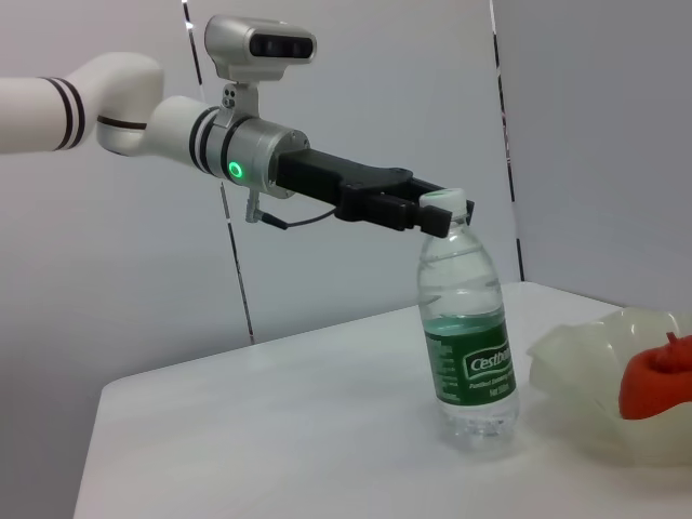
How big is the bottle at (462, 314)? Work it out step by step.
Real size: about 20.4 cm
Endpoints: (439, 191), (488, 444)
Size in pixels = sqrt((488 - 439)^2 + (444 - 191)^2) = 258 px
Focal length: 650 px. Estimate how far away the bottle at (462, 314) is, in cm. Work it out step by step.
Distance from the camera = focal length * real size / size in pixels = 650 * 20.4 / 258 = 51.4 cm
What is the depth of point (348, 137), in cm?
90.9
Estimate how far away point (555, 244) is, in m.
0.895
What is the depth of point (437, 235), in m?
0.463
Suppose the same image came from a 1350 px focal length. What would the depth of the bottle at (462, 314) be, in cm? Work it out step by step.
Distance from the camera = focal length * real size / size in pixels = 1350 * 20.4 / 258 = 106.7 cm
